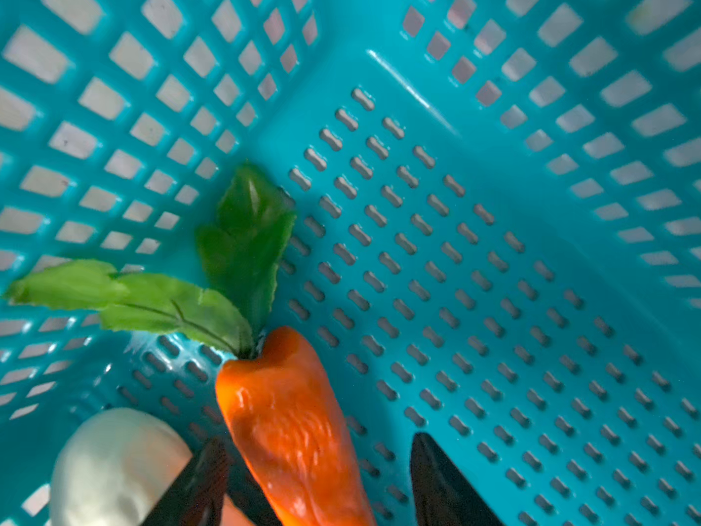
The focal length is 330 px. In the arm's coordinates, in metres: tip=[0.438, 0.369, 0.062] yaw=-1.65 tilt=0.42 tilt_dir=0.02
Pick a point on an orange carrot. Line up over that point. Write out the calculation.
Orange carrot: pixel (292, 428)
Going straight down, the gripper lands at: (310, 436)
Error right in the image ≈ -0.005 m
Error up in the image ≈ 0.003 m
Image right, in the arm's axes = (cos(yaw), sin(yaw)) = (cos(-1.65), sin(-1.65)) = (-0.079, -0.997)
Image up, in the arm's axes = (-sin(yaw), cos(yaw)) = (0.997, -0.079)
Move = error right × image right + error up × image up = -0.005 × (-0.079, -0.997) + 0.003 × (0.997, -0.079) = (0.003, 0.005) m
Target = tip + move = (0.438, 0.369) + (0.003, 0.005) = (0.441, 0.374) m
Length of the move = √(0.003² + 0.005²) = 0.006 m
Already lined up (within 0.02 m)? 0.006 < 0.02, so yes
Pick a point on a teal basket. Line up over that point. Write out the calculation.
Teal basket: pixel (549, 209)
Going straight down, the gripper lands at: (310, 436)
Error right in the image ≈ 0.086 m
Error up in the image ≈ 0.067 m
Image right, in the arm's axes = (cos(yaw), sin(yaw)) = (cos(-1.65), sin(-1.65)) = (-0.079, -0.997)
Image up, in the arm's axes = (-sin(yaw), cos(yaw)) = (0.997, -0.079)
Move = error right × image right + error up × image up = 0.086 × (-0.079, -0.997) + 0.067 × (0.997, -0.079) = (0.060, -0.091) m
Target = tip + move = (0.438, 0.369) + (0.060, -0.091) = (0.498, 0.278) m
Length of the move = √(0.060² + (-0.091)²) = 0.109 m
Already lined up (within 0.02 m)? 0.109 ≥ 0.02, so no
